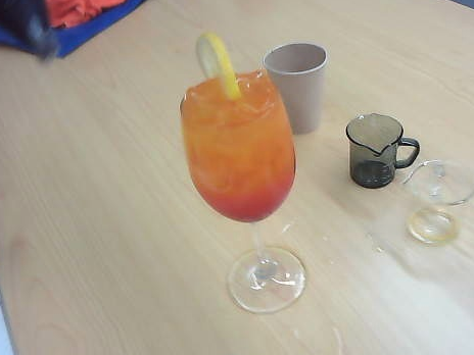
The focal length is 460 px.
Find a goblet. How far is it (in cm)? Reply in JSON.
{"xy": [240, 148], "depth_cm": 28.8}
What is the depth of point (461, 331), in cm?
38.9
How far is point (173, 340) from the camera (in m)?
0.407
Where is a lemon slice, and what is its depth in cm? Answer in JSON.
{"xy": [218, 63], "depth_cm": 29.7}
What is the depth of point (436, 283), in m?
0.424
